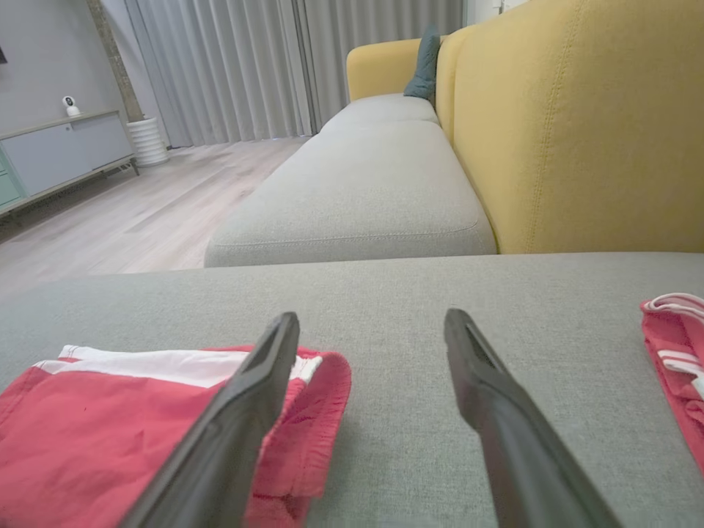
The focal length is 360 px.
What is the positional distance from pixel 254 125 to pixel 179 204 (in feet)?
6.459

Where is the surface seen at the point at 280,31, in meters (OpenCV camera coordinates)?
(-0.635, -2.070, 3.383)

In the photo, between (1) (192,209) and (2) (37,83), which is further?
(2) (37,83)

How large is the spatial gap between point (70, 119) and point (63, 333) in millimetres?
2662

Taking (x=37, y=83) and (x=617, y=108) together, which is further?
(x=37, y=83)

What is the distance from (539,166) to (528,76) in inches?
5.00

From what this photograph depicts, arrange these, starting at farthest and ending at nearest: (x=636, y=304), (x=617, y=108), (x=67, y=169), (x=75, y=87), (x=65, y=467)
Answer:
(x=75, y=87)
(x=67, y=169)
(x=617, y=108)
(x=636, y=304)
(x=65, y=467)

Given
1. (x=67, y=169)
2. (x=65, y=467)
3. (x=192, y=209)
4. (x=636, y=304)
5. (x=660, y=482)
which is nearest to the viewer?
(x=660, y=482)

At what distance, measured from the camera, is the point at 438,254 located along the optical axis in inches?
24.68

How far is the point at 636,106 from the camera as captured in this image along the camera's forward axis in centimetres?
43.6

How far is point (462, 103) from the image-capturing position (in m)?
1.197

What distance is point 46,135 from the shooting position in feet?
7.301

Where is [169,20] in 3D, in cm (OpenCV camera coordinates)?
(-165.9, -222.1, 345.5)

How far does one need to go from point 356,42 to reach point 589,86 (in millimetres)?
3410

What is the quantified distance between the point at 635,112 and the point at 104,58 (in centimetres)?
388.1

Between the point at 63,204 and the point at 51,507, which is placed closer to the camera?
the point at 51,507

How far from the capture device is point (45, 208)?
2.469 metres

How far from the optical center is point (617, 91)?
435mm

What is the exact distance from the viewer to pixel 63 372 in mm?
319

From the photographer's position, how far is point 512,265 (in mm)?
418

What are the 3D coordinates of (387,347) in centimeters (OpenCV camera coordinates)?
(3.1, 7.2, 30.6)

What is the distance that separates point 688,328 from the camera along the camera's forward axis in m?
0.237

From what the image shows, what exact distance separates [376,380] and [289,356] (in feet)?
0.646
